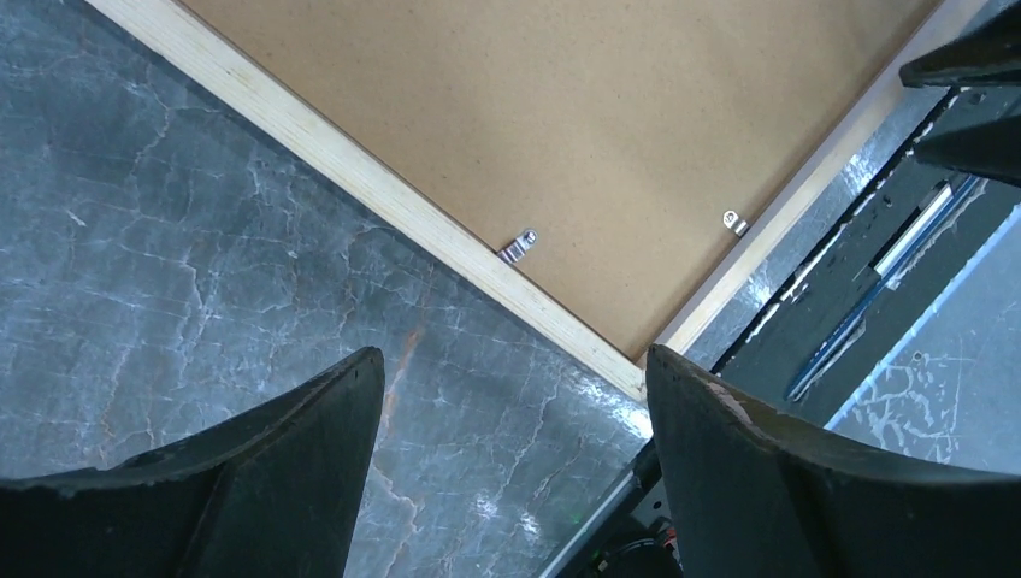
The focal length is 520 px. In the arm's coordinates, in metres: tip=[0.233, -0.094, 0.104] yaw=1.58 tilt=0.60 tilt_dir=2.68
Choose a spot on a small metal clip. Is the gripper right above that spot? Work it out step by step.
Small metal clip: pixel (512, 253)
Going straight down, the gripper lands at: (458, 274)
Gap right in the picture ≈ 0.026 m
Gap up in the picture ≈ 0.005 m
Picture right, in the arm's axes = (cos(yaw), sin(yaw)) = (cos(1.58), sin(1.58)) = (-0.009, 1.000)
Picture up, in the arm's axes = (-sin(yaw), cos(yaw)) = (-1.000, -0.009)
Move = gap right · picture right + gap up · picture up = 0.026 · (-0.009, 1.000) + 0.005 · (-1.000, -0.009) = (-0.005, 0.026) m
Goal = tip + move = (0.233, -0.094) + (-0.005, 0.026) = (0.228, -0.068) m
Distance to move = √((-0.005)² + 0.026²) = 0.026 m
Lined up (within 0.02 m)? 0.026 ≥ 0.02, so no
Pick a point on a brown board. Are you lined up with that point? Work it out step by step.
Brown board: pixel (594, 121)
Going straight down, the gripper lands at: (458, 274)
Gap right in the picture ≈ 0.065 m
Gap up in the picture ≈ 0.060 m
Picture right, in the arm's axes = (cos(yaw), sin(yaw)) = (cos(1.58), sin(1.58)) = (-0.009, 1.000)
Picture up, in the arm's axes = (-sin(yaw), cos(yaw)) = (-1.000, -0.009)
Move = gap right · picture right + gap up · picture up = 0.065 · (-0.009, 1.000) + 0.060 · (-1.000, -0.009) = (-0.061, 0.064) m
Goal = tip + move = (0.233, -0.094) + (-0.061, 0.064) = (0.172, -0.030) m
Distance to move = √((-0.061)² + 0.064²) = 0.088 m
Lined up (within 0.02 m)? 0.088 ≥ 0.02, so no
